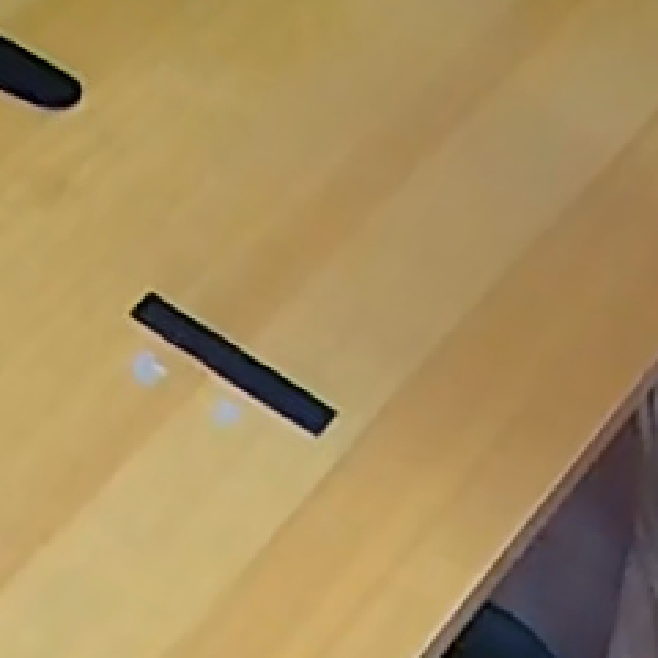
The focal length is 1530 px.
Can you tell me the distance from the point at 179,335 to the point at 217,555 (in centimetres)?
7.3

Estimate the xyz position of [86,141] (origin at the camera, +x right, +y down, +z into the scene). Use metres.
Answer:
(-0.077, -0.059, 0.488)

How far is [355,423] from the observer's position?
41.7 cm

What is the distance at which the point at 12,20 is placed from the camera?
52.3cm

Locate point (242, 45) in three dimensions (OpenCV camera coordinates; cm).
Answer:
(-2.9, -9.4, 51.1)

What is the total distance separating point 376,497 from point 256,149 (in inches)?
5.35

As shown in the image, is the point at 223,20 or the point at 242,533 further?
the point at 223,20

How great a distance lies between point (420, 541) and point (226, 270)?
108 mm

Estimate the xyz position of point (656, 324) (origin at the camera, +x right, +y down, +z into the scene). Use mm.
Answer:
(96, -1, 448)

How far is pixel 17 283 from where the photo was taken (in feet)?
1.484

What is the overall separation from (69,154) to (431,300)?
0.128 meters

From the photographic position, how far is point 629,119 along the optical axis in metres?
0.488

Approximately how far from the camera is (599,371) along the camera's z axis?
1.411ft

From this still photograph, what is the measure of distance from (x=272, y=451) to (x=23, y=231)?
0.371 ft

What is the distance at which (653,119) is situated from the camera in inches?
19.01

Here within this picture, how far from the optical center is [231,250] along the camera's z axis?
45.8cm

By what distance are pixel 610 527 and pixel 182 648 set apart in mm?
540

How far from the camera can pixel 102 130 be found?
0.490 meters

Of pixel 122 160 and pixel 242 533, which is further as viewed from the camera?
pixel 122 160

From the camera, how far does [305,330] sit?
43.5cm
